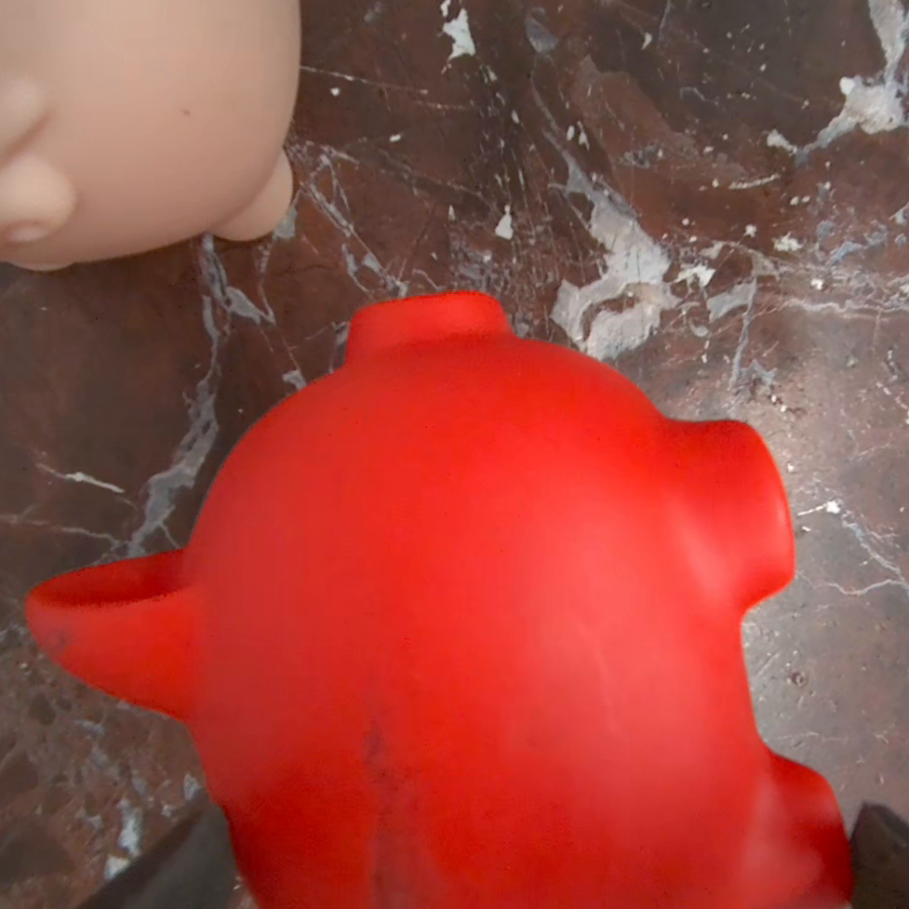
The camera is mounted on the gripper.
lateral/vertical alignment correction for the red piggy bank at (432, 638)
(in inches) Answer: 0.5 left / 1.5 up
Please report the left/right offset of the peach-tan plastic piggy bank at (16, 96) from the gripper. (in inches) Answer: 2.8 left
What is the projected distance from the fingertips to the peach-tan plastic piggy bank at (16, 96) along the approach direction? (in inches) Digits only. Answer: 1.4
Is the peach-tan plastic piggy bank at (16, 96) higher or lower than the gripper's aim point in the wrist camera, and by what distance? (in inches) Answer: 3.7 up
